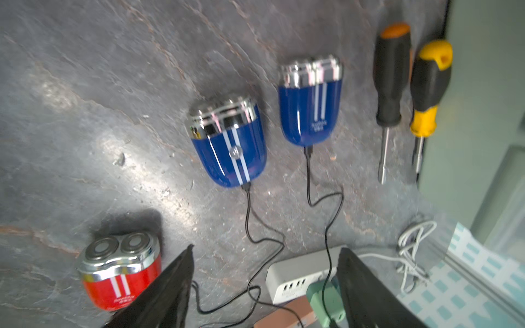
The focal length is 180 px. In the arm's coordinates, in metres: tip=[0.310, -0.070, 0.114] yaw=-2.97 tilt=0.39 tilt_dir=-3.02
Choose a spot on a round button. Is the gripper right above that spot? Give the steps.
Round button: at (235, 152)
Going straight down, the gripper lands at: (232, 183)
Gap right in the image ~ 0.004 m
Gap up in the image ~ 0.028 m
Image right, in the arm's axes = (cos(yaw), sin(yaw)) = (cos(-2.97), sin(-2.97)) = (-0.985, -0.171)
Image up, in the arm's axes = (-sin(yaw), cos(yaw)) = (0.171, -0.985)
Move = gap right * image right + gap up * image up = 0.004 * (-0.985, -0.171) + 0.028 * (0.171, -0.985) = (0.001, -0.028) m
New position = tip + move = (0.310, -0.070) + (0.001, -0.028) = (0.311, -0.098) m
Length of the move = sqrt(0.001**2 + (-0.028)**2) = 0.028 m
Lined up (within 0.02 m)? 0.028 >= 0.02, so no
